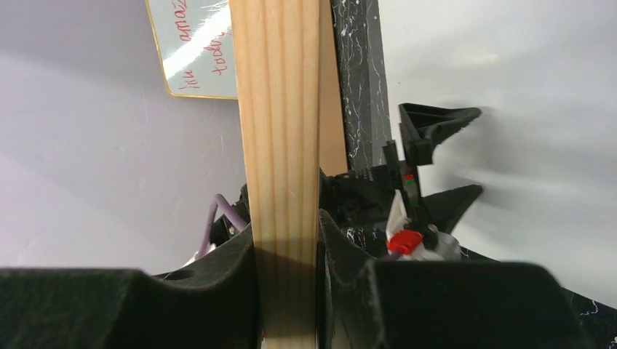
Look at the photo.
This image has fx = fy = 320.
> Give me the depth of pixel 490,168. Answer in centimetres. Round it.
35 centimetres
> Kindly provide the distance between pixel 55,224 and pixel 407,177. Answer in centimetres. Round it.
91 centimetres
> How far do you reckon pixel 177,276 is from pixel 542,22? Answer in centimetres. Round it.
34 centimetres
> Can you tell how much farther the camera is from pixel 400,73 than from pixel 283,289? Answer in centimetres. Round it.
32 centimetres
